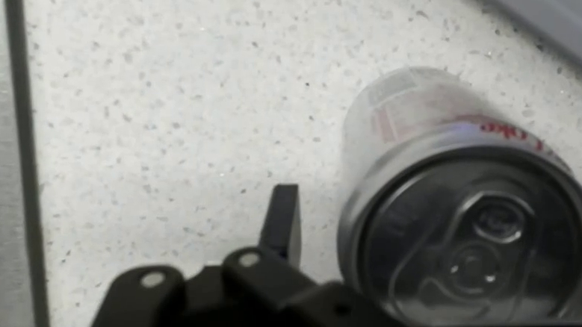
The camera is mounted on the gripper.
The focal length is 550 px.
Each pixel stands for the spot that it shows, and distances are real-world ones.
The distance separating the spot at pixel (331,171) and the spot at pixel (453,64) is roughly 0.063 m.
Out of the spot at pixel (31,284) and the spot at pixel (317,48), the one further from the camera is the spot at pixel (31,284).
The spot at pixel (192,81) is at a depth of 0.212 m.
